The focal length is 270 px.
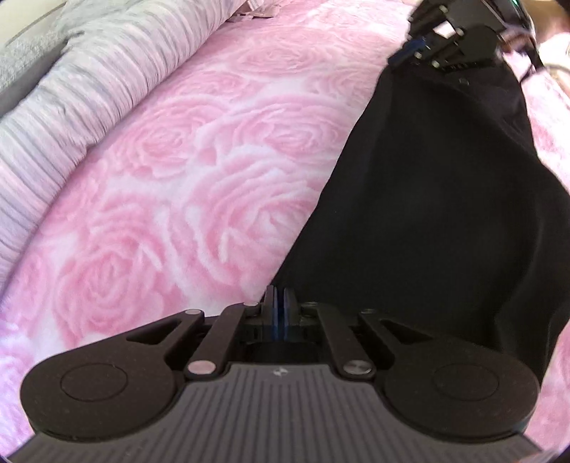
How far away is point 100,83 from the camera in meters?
0.188

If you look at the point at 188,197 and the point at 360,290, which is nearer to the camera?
the point at 360,290

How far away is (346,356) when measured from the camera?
0.213 ft

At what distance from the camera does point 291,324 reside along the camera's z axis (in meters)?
0.097

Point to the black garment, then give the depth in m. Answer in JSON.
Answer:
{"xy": [428, 214], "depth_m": 0.172}

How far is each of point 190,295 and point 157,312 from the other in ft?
0.086

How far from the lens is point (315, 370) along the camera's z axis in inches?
2.43

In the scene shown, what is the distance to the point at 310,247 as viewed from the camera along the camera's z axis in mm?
161

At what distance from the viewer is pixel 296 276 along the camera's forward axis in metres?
0.153

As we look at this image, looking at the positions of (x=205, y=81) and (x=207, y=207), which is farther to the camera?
(x=205, y=81)

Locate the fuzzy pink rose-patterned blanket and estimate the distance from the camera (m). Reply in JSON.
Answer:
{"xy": [214, 178], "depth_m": 0.206}

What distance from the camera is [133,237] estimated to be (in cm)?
18.3

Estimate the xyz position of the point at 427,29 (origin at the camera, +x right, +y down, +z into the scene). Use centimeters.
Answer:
(16.4, -22.9, 19.6)

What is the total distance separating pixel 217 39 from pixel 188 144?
10.77 inches

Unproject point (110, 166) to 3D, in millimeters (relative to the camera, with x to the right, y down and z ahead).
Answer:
(-171, -66, 218)

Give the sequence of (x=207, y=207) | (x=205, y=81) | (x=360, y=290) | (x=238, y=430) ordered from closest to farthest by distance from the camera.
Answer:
(x=238, y=430) → (x=360, y=290) → (x=207, y=207) → (x=205, y=81)

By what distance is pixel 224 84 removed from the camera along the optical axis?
0.893ft

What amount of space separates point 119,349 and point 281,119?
0.232m

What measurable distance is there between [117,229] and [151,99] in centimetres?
17.9
